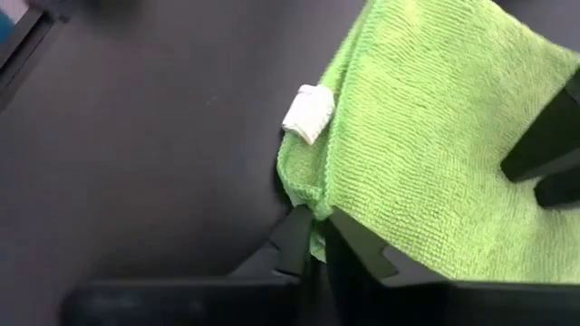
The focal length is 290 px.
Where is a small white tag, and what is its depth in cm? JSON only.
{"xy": [309, 114], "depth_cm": 12.6}
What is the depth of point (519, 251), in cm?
13.3
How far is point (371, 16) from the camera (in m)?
0.14
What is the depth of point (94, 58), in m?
0.12
